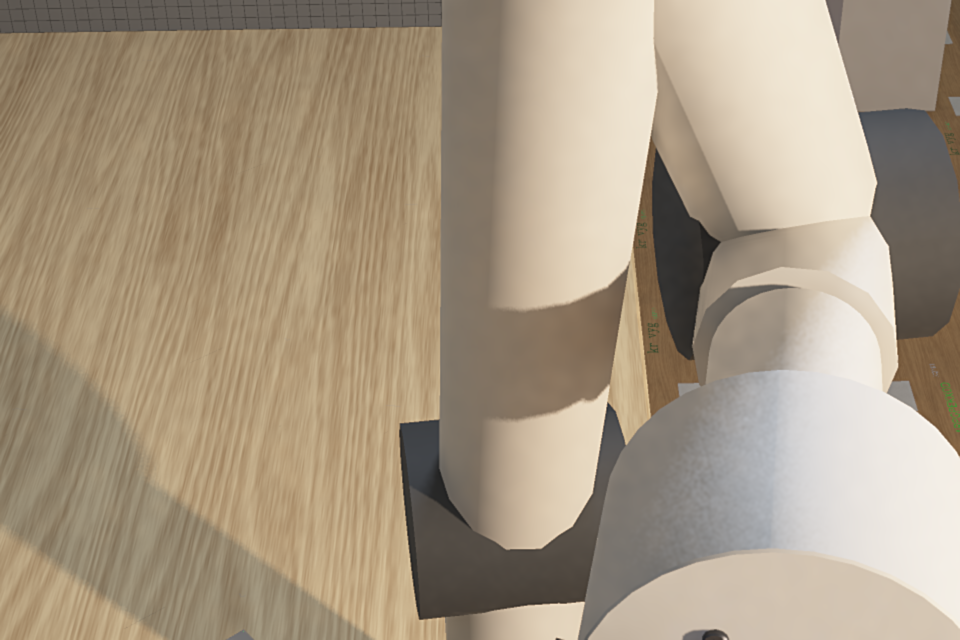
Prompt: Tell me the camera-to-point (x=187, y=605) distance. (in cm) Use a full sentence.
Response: Relative to the camera, point (x=187, y=605) sits at a depth of 76.9 cm.

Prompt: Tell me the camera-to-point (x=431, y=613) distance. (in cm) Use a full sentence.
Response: Relative to the camera, point (x=431, y=613) sits at a depth of 56.1 cm.

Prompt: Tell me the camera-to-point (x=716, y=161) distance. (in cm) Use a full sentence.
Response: Relative to the camera, point (x=716, y=161) sits at a depth of 41.1 cm.

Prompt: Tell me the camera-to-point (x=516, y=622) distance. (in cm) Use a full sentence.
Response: Relative to the camera, point (x=516, y=622) sits at a depth of 57.6 cm.

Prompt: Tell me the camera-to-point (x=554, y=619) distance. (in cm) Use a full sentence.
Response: Relative to the camera, point (x=554, y=619) sits at a depth of 58.0 cm.

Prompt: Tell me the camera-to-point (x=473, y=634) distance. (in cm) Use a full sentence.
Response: Relative to the camera, point (x=473, y=634) sits at a depth of 58.7 cm.

